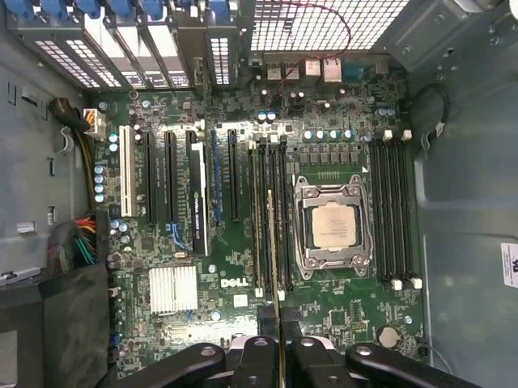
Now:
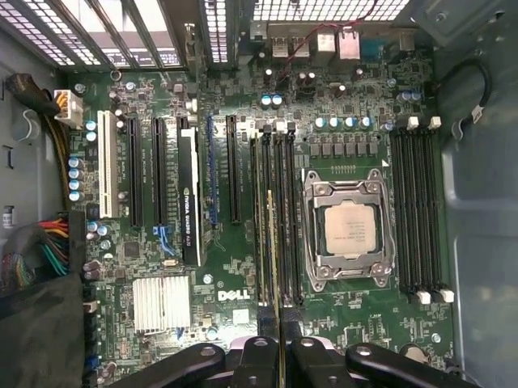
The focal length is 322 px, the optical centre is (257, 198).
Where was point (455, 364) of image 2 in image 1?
[423, 341]
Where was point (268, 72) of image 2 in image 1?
[263, 92]
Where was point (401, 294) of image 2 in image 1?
[378, 282]
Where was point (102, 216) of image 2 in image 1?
[123, 215]
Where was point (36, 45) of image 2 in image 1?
[67, 71]
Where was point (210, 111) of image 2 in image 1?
[214, 125]
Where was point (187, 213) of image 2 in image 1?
[196, 213]
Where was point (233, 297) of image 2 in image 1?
[234, 284]
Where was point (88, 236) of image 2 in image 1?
[111, 232]
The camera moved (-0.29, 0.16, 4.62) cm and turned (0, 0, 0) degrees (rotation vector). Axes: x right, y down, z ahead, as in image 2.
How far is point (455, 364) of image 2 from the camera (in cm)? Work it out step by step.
In image 1: (423, 341)
Lens distortion: small
With the camera's turn undone = (423, 341) rotated by (0, 0, 0) degrees = (423, 341)
Parallax in x = 423 − 455 = -32 px
Pixels from centre = 423 − 257 = 166 px
Depth = (focal length × move right − pixels from centre × move ahead) / parallax = (322 × (-0.29) − 166 × 4.62) / (-32) = (-93.38 − 766.92) / (-32) = -860.3 / (-32) = 26.9 cm
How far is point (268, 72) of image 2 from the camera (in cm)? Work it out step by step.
In image 1: (263, 92)
Lens distortion: small
With the camera's turn undone = (263, 92) rotated by (0, 0, 0) degrees = (263, 92)
Parallax in y = 92 − 72 = 20 px
Pixels from centre = 92 − 198 = -106 px
Depth = (focal length × move down − pixels from centre × move ahead) / parallax = (322 × 0.16 − (-106) × 4.62) / 20 = (51.52 − (-489.72)) / 20 = 541.24 / 20 = 27.1 cm
